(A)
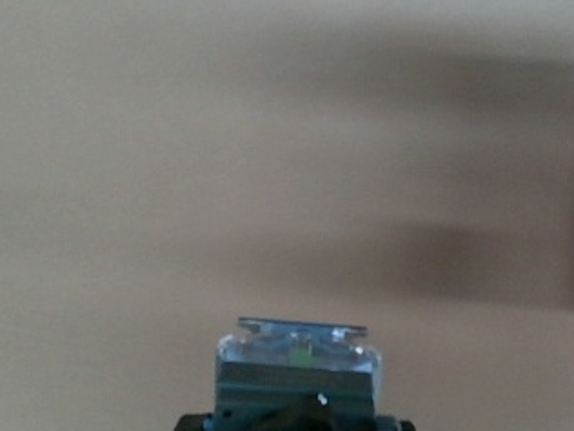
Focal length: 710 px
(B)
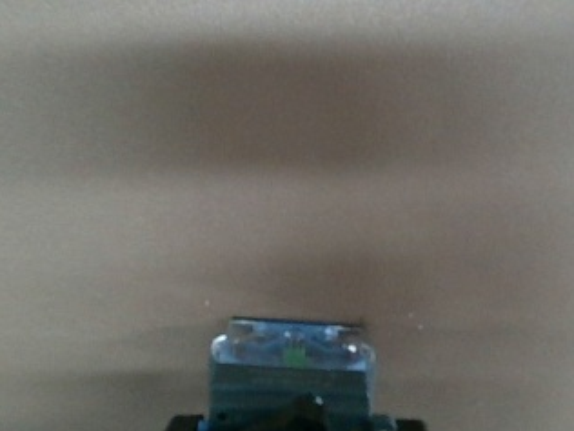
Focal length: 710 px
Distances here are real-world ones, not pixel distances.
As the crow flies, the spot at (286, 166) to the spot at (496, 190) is 5 centimeters.
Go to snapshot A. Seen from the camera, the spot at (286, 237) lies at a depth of 33 centimeters.
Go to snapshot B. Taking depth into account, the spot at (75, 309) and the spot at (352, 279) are 7 centimeters apart.
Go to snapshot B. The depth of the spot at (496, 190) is 16 centimeters.
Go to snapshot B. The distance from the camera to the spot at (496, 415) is 18 centimeters.
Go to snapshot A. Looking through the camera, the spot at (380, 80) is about 30 centimeters away.
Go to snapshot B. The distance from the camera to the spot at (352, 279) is 17 centimeters.
